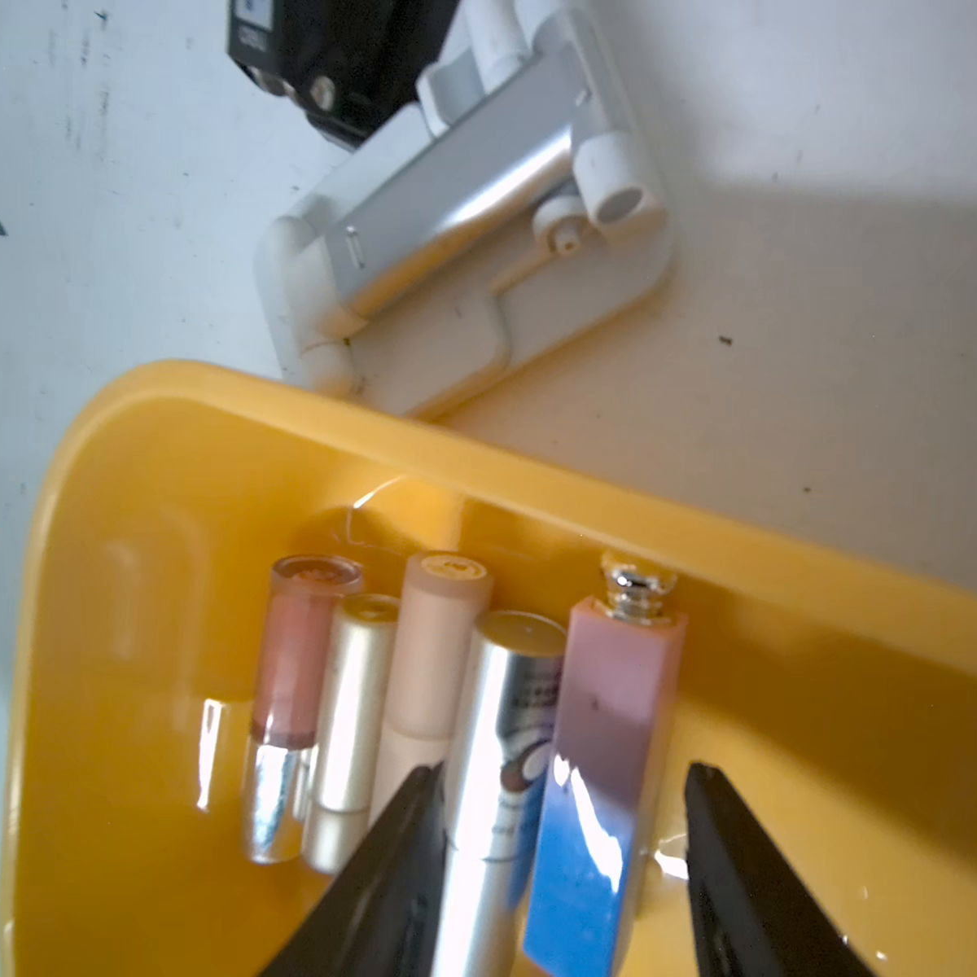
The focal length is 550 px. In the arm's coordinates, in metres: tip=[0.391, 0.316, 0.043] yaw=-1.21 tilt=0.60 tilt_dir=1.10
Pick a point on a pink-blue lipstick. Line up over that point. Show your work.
Pink-blue lipstick: at (614, 703)
Going straight down, the gripper lands at: (579, 769)
Gap right in the image ≈ 0.007 m
Gap up in the image ≈ 0.013 m
Image right, in the arm's axes = (cos(yaw), sin(yaw)) = (cos(-1.21), sin(-1.21)) = (0.353, -0.936)
Image up, in the arm's axes = (-sin(yaw), cos(yaw)) = (0.936, 0.353)
Move = gap right * image right + gap up * image up = 0.007 * (0.353, -0.936) + 0.013 * (0.936, 0.353) = (0.015, -0.002) m
Target = tip + move = (0.391, 0.316) + (0.015, -0.002) = (0.406, 0.314) m
Length of the move = sqrt(0.015^2 + (-0.002)^2) = 0.015 m
Lined up to begin with (within 0.02 m)? 0.015 < 0.02, so yes
